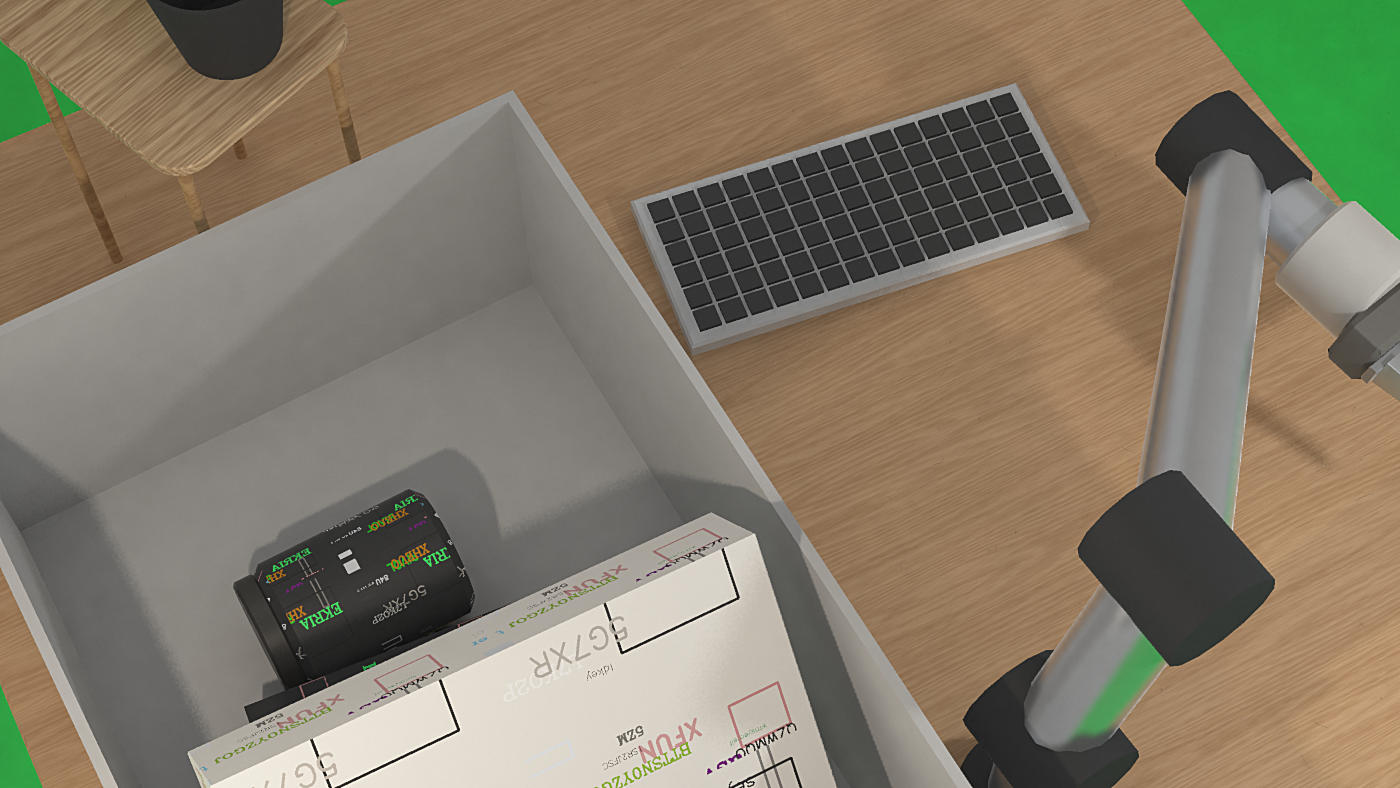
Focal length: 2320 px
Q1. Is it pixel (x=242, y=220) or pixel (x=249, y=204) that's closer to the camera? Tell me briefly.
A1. Pixel (x=242, y=220), by the look of it.

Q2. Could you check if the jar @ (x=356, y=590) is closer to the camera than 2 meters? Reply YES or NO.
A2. YES

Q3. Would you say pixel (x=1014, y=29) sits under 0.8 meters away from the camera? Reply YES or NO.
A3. NO

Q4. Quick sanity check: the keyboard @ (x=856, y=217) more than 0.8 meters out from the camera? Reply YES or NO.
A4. YES

